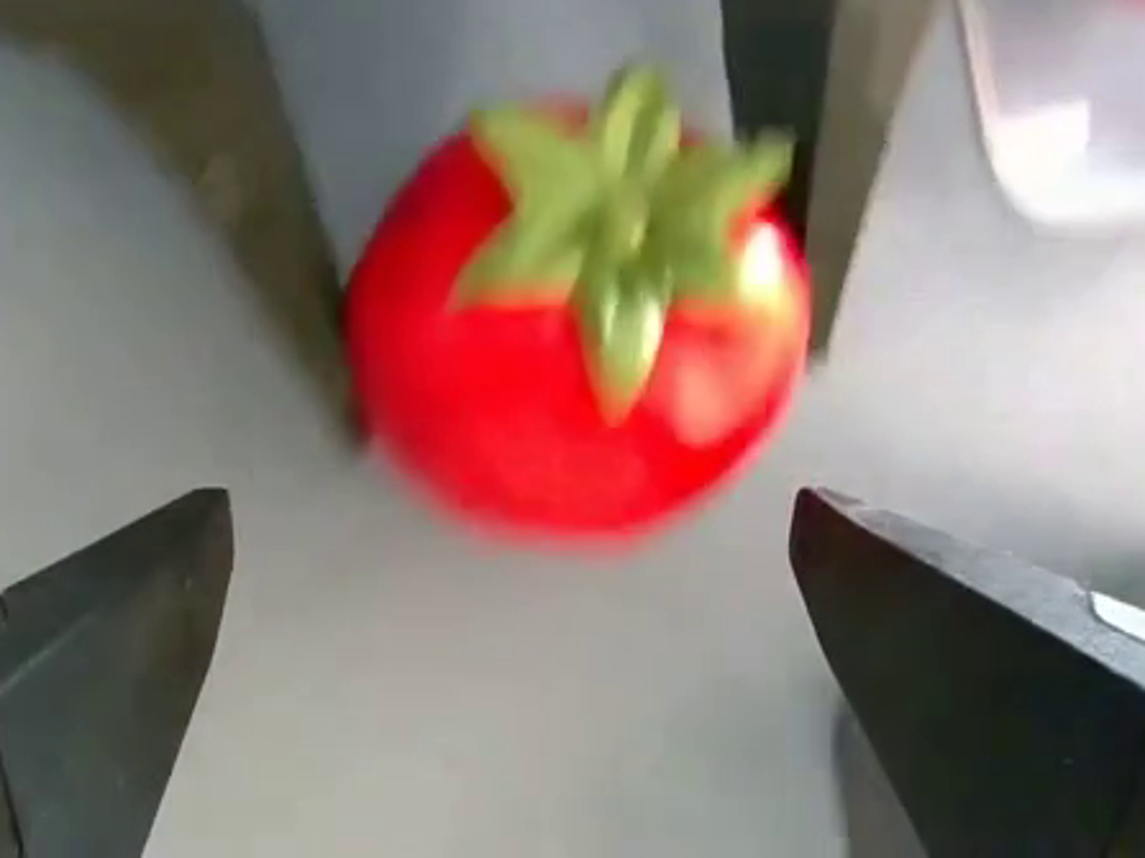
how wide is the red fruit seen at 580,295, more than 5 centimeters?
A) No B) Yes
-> B)
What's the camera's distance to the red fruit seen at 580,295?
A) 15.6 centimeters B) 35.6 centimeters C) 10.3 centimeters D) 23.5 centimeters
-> C)
